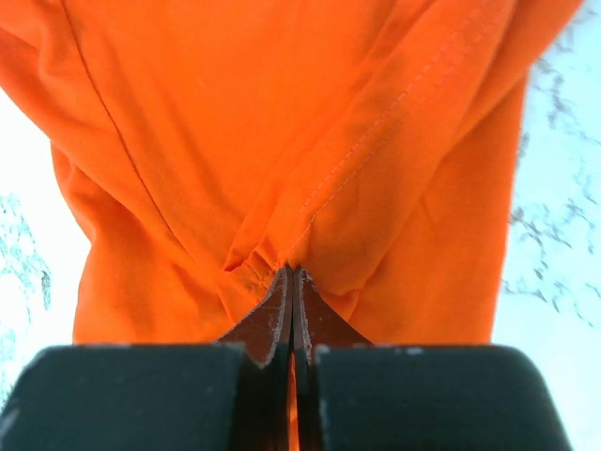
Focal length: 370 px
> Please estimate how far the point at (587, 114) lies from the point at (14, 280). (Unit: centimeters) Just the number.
26.8
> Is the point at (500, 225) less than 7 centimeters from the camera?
No.
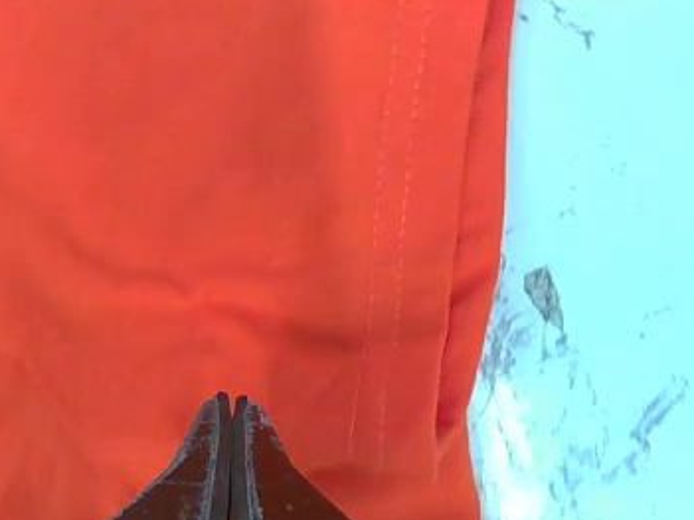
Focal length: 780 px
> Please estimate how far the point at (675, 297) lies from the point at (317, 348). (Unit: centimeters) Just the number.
8.7
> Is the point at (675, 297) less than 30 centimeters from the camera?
Yes.
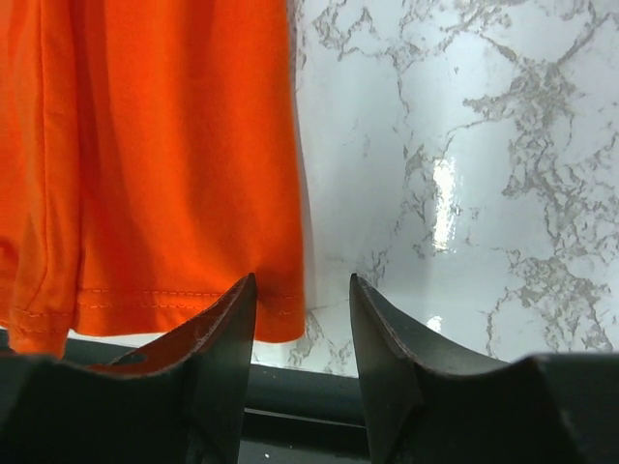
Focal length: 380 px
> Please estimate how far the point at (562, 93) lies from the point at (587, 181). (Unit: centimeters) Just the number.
3.1
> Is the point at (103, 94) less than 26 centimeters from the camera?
Yes.
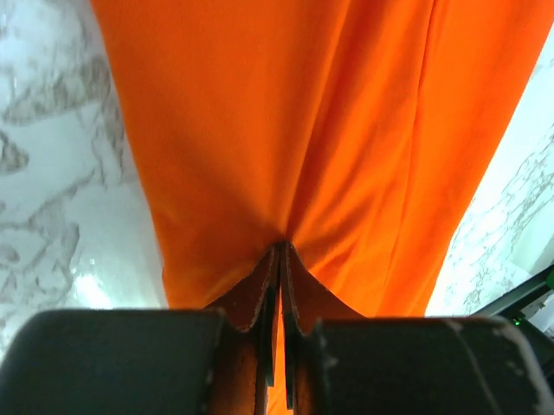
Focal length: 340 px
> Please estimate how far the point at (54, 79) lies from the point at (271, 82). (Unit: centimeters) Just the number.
5.9
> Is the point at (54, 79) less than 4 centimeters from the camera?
No.
